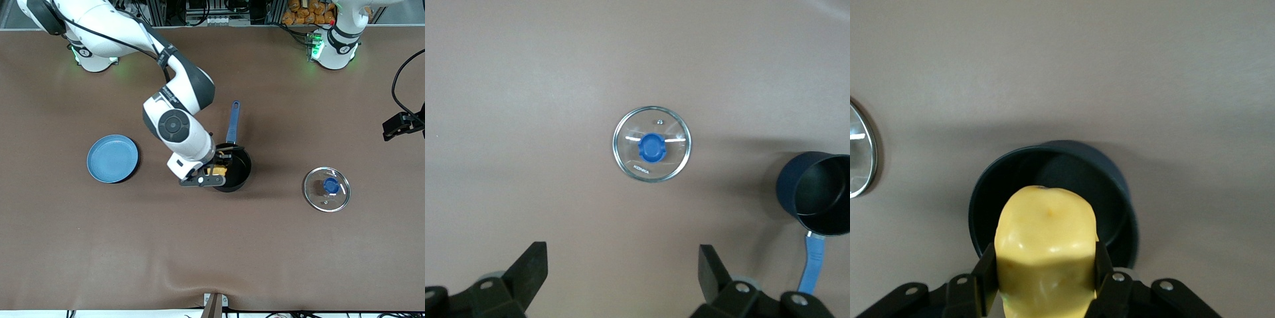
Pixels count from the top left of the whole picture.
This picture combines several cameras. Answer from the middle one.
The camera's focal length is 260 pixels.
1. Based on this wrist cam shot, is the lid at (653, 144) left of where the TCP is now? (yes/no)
No.
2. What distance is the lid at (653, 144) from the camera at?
0.523 metres.
